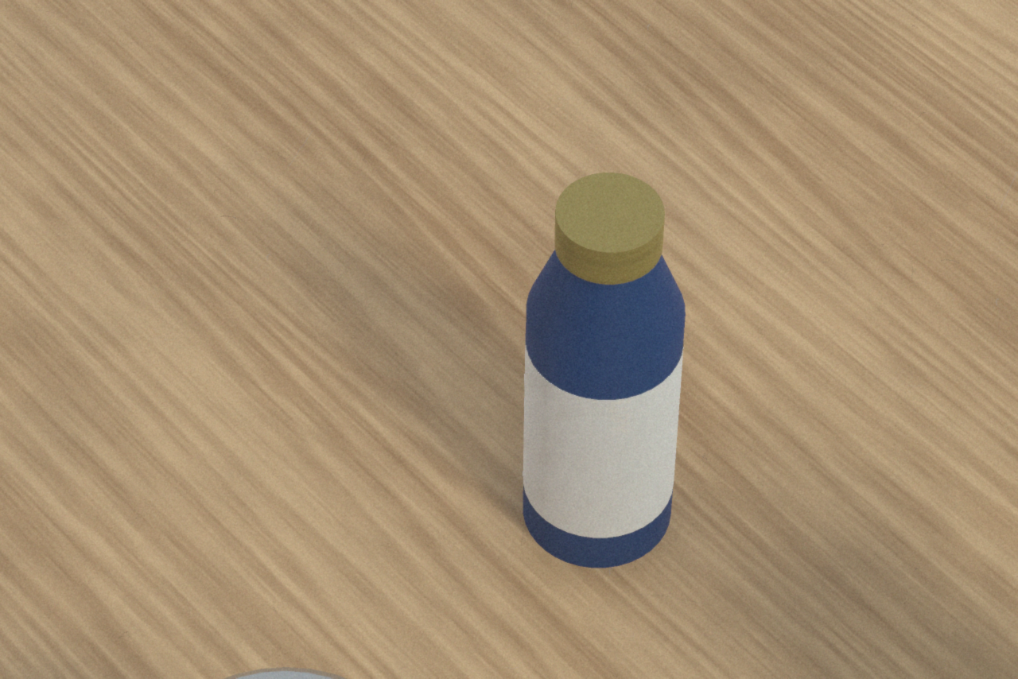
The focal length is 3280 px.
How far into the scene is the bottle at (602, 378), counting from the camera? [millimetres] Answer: I'd estimate 915 mm.
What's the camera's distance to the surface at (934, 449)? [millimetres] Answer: Depth: 1013 mm.
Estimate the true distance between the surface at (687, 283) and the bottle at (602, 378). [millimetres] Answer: roughly 148 mm
